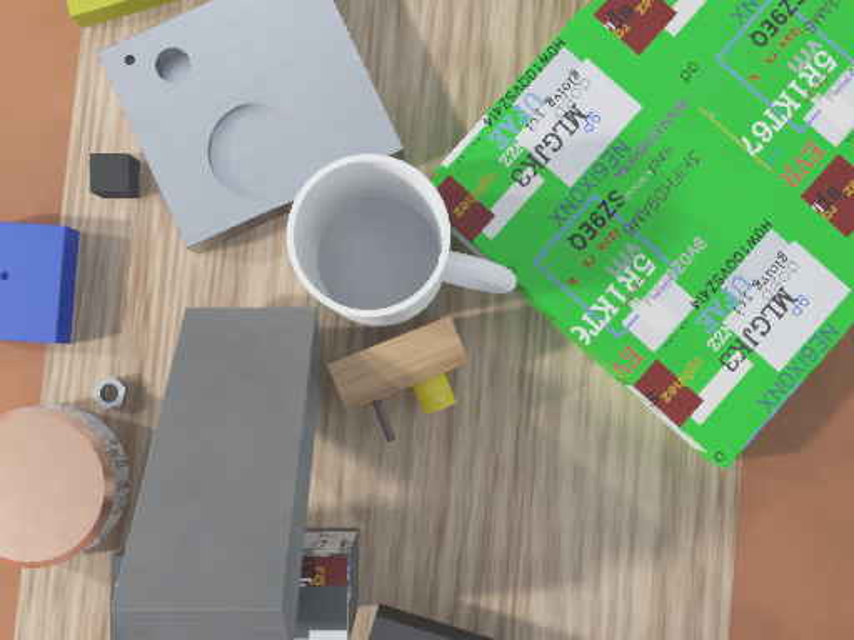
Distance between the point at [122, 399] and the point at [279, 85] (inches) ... 8
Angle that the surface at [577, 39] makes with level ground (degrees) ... 0
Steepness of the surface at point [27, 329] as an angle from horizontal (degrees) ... 0
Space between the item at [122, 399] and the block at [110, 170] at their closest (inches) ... 4
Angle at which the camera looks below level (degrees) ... 87
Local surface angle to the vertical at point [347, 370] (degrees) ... 90
